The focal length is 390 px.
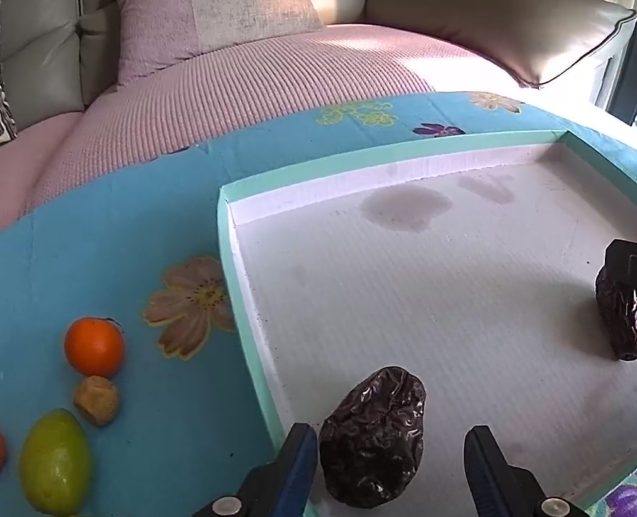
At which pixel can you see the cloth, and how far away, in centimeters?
(66, 241), 27.6 centimeters

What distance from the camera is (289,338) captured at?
0.183 metres

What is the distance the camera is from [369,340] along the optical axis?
0.177 m

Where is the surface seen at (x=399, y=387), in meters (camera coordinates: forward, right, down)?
(0.130, 0.028, 0.046)

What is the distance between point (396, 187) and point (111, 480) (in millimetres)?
245

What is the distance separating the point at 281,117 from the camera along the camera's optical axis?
1.228ft

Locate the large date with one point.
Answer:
(372,437)

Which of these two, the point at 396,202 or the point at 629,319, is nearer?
the point at 629,319

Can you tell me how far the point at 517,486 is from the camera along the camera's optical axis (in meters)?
0.069

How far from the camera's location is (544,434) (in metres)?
0.133

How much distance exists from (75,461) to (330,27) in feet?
2.644

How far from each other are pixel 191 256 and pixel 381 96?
28.0 cm

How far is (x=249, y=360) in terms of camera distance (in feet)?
0.473

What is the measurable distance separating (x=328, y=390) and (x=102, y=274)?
18.1 centimetres

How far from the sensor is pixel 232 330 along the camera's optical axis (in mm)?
196

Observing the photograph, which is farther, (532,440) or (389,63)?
(389,63)

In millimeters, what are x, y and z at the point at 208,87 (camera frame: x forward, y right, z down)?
(473, -154, -233)

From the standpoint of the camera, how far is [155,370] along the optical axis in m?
0.182
